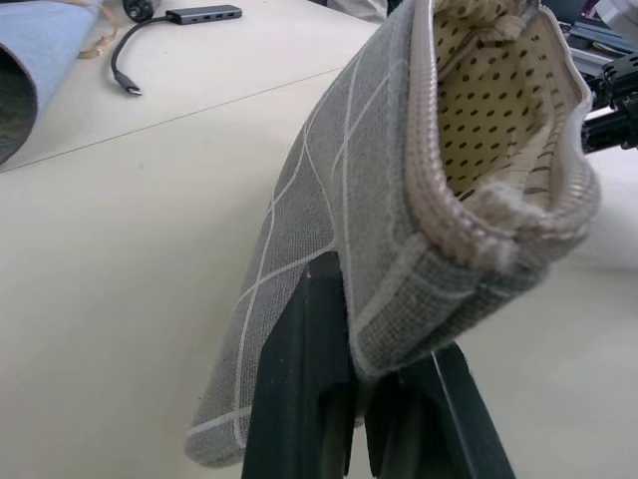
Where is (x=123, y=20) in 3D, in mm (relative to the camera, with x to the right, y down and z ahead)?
(-186, -213, 375)

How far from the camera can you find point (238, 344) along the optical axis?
0.323ft

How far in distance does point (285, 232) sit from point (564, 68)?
3.99 inches

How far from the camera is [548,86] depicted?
0.413 feet

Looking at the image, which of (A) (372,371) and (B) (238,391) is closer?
(A) (372,371)

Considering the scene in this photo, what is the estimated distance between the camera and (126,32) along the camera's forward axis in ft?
1.190

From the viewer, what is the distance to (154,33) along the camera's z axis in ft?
1.255

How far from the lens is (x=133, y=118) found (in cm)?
26.2

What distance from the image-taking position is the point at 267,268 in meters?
0.118

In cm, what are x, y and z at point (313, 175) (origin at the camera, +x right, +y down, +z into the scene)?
(-0.1, -2.0, 11.7)

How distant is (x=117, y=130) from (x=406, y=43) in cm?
22.1

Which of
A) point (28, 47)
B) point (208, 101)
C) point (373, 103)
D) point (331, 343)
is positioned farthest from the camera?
point (208, 101)

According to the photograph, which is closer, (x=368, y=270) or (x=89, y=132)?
(x=368, y=270)

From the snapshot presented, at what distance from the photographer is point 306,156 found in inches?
5.04

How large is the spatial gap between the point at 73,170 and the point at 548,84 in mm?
228

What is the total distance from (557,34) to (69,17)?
1.049ft

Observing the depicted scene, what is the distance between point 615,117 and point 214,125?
9.82 inches

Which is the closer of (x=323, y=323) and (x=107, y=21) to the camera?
(x=323, y=323)

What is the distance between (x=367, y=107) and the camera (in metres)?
0.083

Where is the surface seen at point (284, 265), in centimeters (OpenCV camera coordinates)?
(-0.9, 0.7, 11.1)

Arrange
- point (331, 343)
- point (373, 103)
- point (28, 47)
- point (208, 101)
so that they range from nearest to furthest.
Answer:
point (331, 343) → point (373, 103) → point (28, 47) → point (208, 101)

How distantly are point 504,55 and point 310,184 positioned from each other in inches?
3.42

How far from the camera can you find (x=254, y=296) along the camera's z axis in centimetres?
11.2
